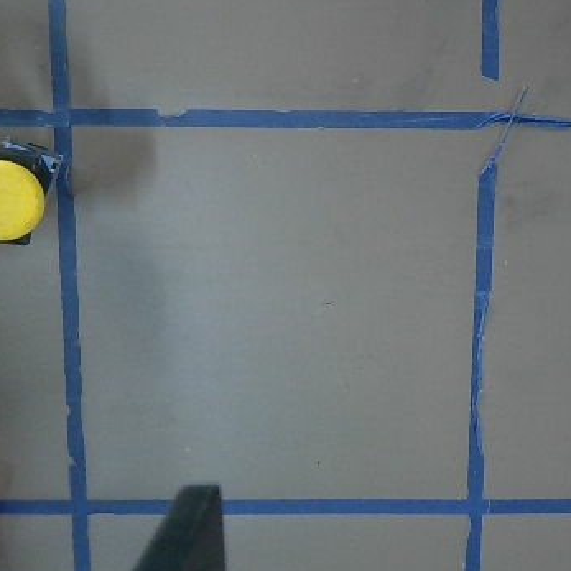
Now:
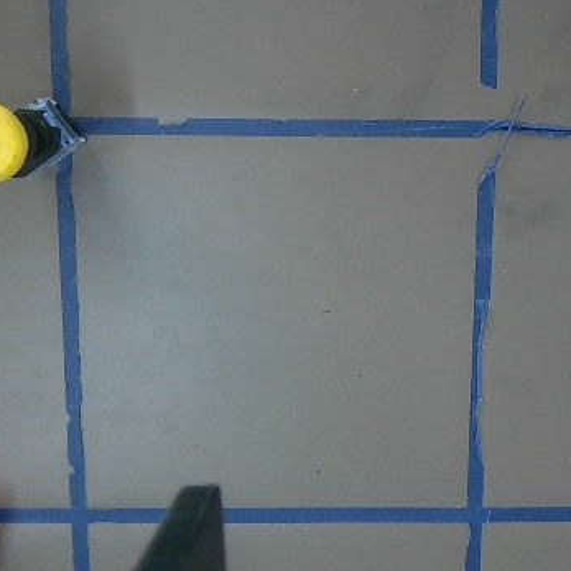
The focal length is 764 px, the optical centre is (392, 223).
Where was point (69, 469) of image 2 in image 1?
[70, 461]
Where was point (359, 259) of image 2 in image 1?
[359, 251]
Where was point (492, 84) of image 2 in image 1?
[494, 76]
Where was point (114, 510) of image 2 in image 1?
[114, 502]
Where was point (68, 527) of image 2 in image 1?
[68, 518]
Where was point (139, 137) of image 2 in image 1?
[138, 128]
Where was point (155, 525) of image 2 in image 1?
[155, 521]
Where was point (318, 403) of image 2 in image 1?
[318, 395]
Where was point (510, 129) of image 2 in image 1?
[512, 120]
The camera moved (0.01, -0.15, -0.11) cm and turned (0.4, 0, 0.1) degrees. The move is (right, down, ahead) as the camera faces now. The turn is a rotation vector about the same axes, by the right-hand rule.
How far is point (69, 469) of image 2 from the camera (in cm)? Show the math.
Same point in image 1: (70, 461)
Lens distortion: small
Without the rotation = (70, 461) rotated by (-0.4, 0, -0.1) degrees = (70, 467)
Disparity in y = 467 - 469 = -2 px, too small to triangulate
Depth ≈ 46.3 cm
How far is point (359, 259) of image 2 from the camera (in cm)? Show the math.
Same point in image 1: (359, 251)
Lens distortion: small
Without the rotation = (359, 251) rotated by (-0.4, 0, -0.1) degrees = (359, 256)
Disparity in y = 256 - 259 = -3 px, too small to triangulate
Depth ≈ 44.8 cm
